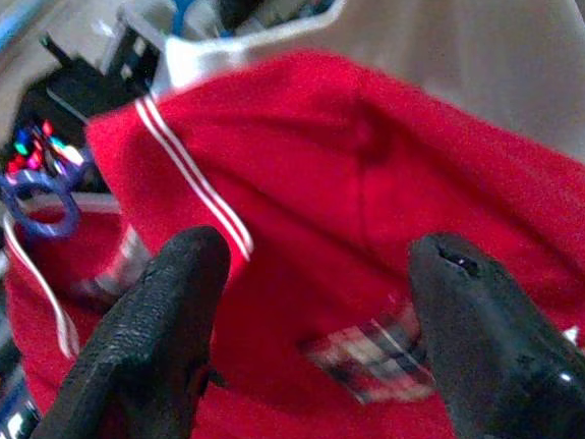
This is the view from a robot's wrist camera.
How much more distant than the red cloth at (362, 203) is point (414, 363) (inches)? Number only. 2.0
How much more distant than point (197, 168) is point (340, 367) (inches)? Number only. 3.2
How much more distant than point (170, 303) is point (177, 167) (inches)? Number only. 4.5
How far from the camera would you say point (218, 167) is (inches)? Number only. 7.1
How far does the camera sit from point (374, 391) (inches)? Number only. 10.6
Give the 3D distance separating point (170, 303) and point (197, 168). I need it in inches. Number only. 4.8
